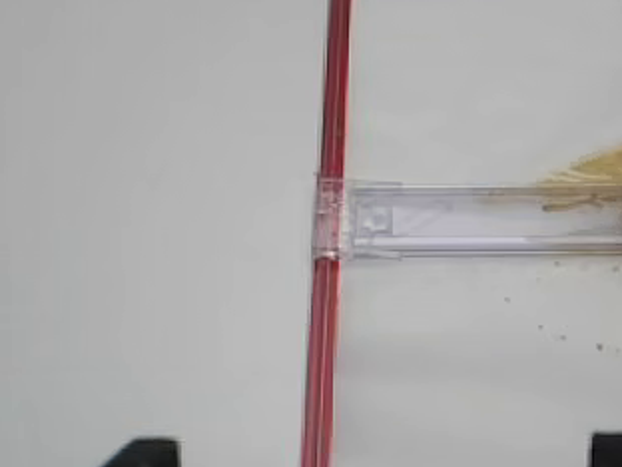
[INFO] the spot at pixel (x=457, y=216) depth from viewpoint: 0.408 metres.
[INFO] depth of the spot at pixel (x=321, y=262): 0.400 metres.
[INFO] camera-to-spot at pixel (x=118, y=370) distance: 0.378 metres.
